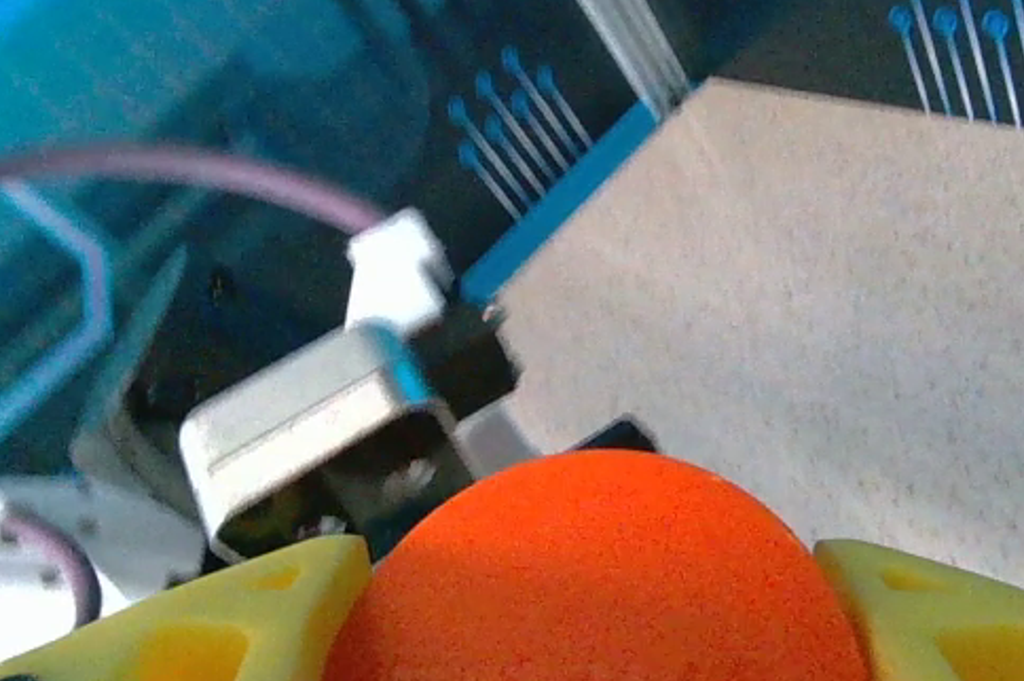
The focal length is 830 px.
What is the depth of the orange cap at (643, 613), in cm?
7.4
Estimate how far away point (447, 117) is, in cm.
78.5
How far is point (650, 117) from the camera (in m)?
0.890
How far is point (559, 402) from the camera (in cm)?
63.4
